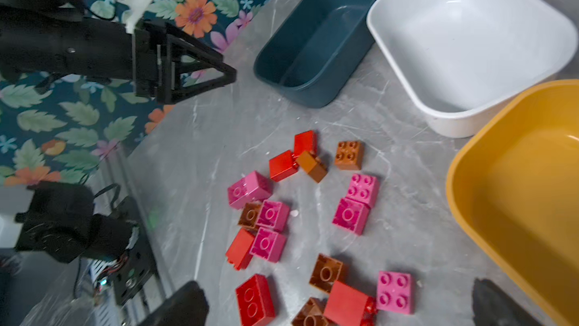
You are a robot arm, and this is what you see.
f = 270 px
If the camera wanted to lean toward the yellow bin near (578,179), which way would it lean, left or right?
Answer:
right
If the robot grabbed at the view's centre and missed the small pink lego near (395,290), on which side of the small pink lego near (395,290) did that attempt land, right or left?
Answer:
left
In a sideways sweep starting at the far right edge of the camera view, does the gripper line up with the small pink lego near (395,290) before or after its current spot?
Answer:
before
